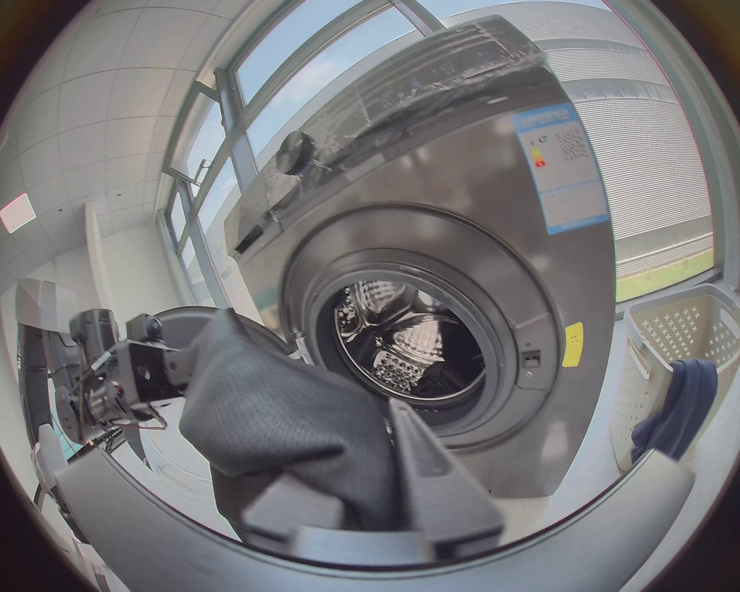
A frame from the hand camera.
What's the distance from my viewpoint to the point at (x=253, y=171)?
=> Close to 123.9cm.
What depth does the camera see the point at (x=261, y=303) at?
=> Depth: 40.0cm.
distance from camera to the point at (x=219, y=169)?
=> Estimated at 142.2cm.
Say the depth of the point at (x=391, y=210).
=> 20.3cm.
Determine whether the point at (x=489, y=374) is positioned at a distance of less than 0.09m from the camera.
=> No.
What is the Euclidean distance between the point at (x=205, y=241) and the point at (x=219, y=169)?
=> Just about 101.5cm.
